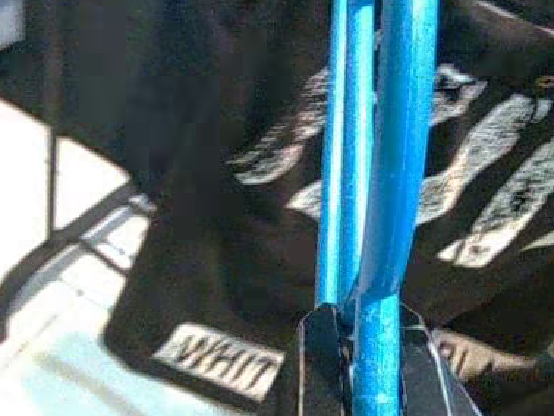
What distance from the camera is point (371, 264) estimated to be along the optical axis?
0.074m

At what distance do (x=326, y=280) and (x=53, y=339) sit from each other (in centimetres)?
84.9

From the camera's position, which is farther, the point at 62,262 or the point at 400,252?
the point at 62,262

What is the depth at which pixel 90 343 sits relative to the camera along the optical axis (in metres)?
0.881

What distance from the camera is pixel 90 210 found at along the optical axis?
85.4 cm

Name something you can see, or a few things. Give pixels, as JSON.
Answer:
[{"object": "blue hanger", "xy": [375, 255]}]

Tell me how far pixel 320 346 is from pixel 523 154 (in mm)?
397

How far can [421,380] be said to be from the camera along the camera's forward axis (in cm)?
7.7

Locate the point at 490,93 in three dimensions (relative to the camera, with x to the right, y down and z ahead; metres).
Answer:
(0.134, -0.072, 0.369)

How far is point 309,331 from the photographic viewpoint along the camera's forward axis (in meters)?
0.086

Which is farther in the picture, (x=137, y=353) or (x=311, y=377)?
(x=137, y=353)

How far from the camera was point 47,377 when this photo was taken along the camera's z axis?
83.5cm

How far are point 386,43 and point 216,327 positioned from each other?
50.7cm

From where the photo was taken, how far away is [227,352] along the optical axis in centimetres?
58.4

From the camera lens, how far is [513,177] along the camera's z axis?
0.453 meters

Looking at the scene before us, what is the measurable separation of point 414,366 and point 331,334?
0.042 ft

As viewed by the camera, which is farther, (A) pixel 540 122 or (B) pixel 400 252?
(A) pixel 540 122

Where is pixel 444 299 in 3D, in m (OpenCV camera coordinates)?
(0.156, 0.085, 0.541)
